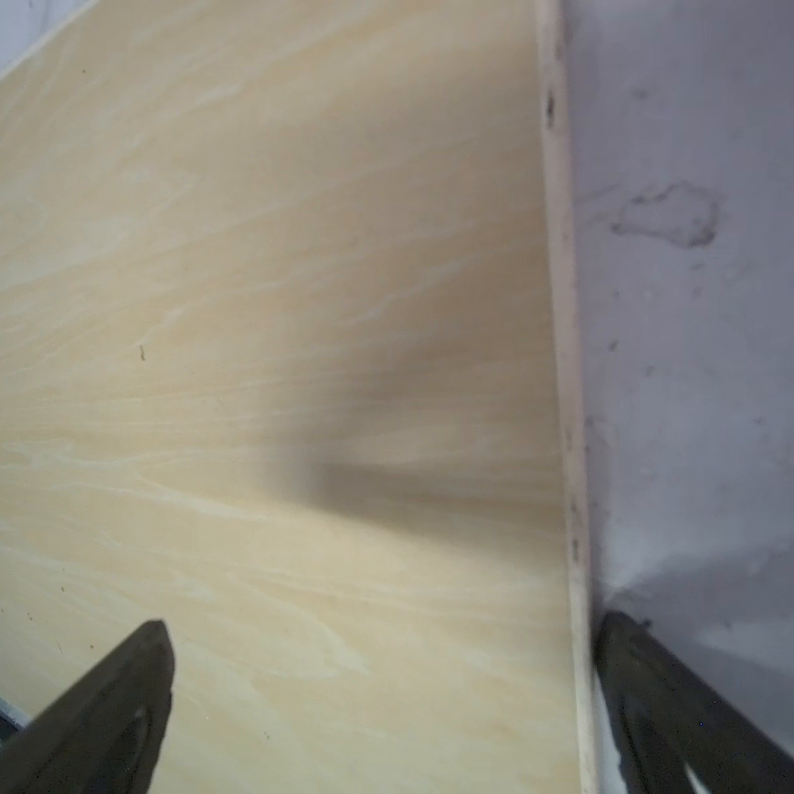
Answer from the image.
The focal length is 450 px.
How far left/right must the TCP travel to sit in line with the pale plywood board near [185, 296]?
[1] 2.1 in to the left [2] 2.1 in to the right
1
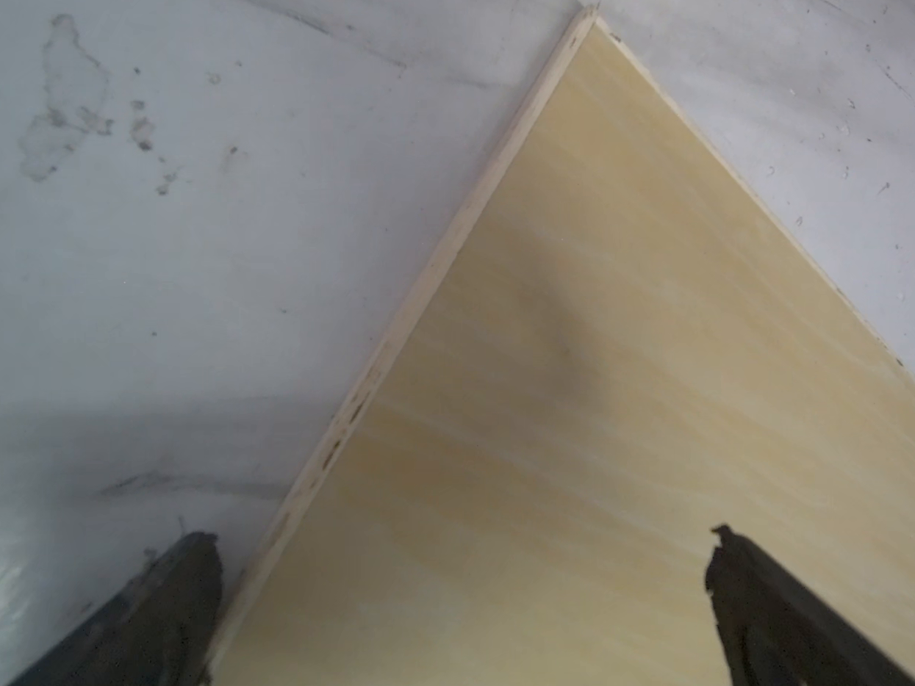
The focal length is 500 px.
How far left/right must the TCP travel to sit in line with the pale plywood board near [640, 383]?
[1] 1.8 in to the right [2] 1.8 in to the left
1
